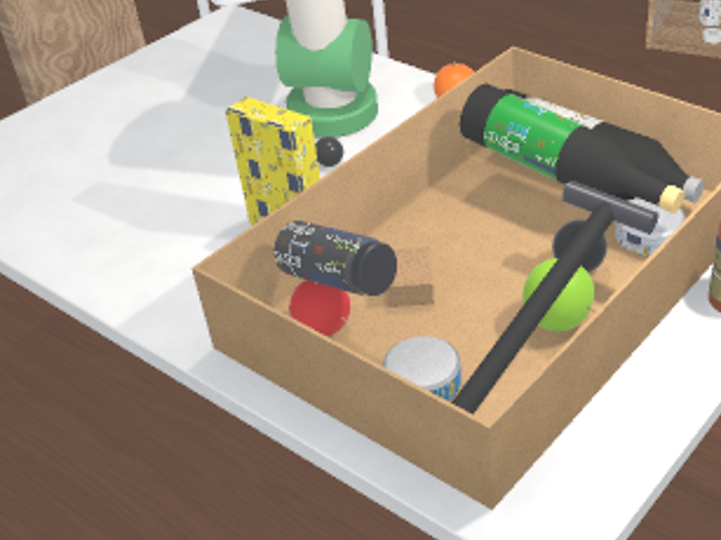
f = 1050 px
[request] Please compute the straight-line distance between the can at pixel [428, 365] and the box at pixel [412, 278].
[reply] 0.5 ft
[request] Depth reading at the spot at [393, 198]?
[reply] 4.6 ft
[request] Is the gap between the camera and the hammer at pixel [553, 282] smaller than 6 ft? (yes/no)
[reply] Yes
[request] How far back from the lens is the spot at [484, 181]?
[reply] 4.7 ft
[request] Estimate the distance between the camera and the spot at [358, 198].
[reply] 4.4 ft
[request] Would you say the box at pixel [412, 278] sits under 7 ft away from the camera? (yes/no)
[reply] Yes
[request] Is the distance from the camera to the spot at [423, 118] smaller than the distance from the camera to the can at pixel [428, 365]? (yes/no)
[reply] No
